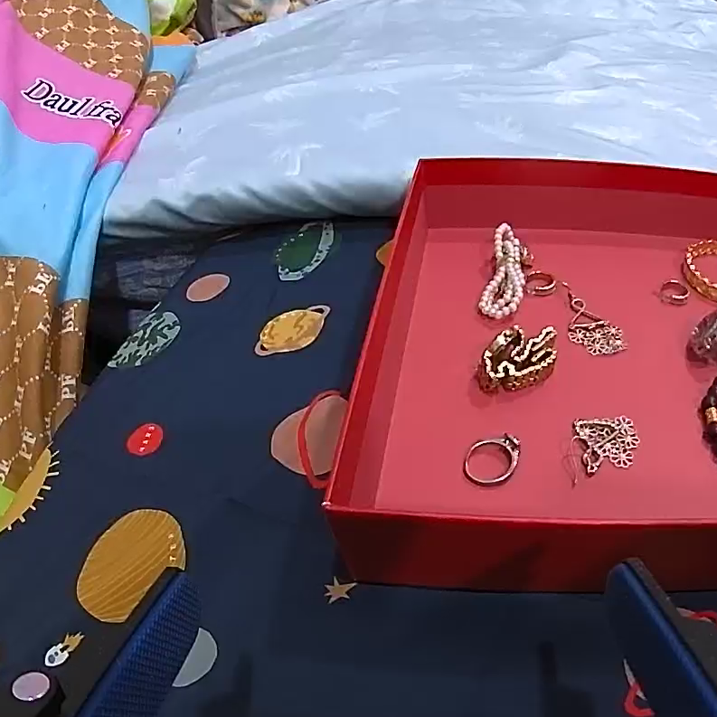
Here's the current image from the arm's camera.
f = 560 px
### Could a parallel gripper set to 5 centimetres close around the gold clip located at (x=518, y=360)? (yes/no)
yes

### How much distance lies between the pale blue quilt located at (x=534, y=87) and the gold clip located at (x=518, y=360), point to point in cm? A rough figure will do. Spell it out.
thirty-three centimetres

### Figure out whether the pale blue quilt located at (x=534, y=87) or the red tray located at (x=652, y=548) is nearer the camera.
the red tray

